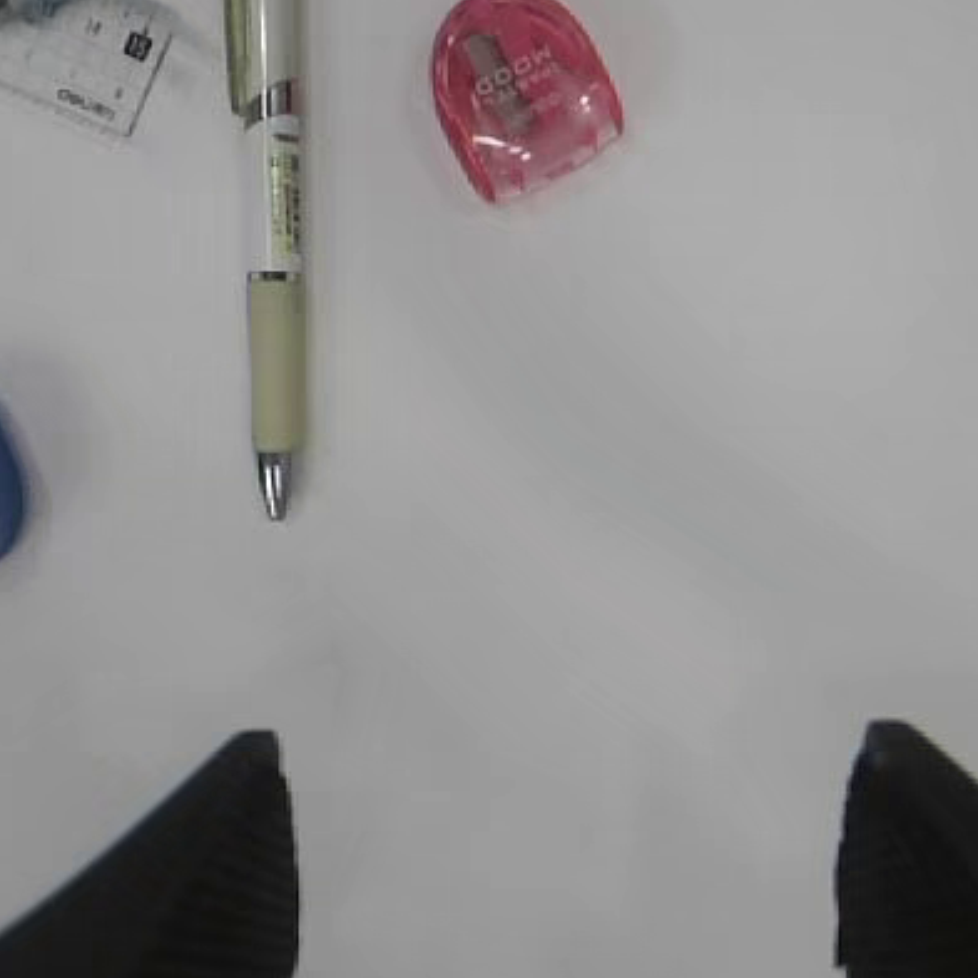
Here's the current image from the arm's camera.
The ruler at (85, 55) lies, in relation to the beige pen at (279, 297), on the left side of it in the image.
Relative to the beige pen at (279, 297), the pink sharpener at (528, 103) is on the right in the image.
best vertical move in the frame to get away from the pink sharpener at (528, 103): down
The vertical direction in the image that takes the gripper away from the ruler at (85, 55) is down.
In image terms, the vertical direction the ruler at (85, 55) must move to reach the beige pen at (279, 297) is down.
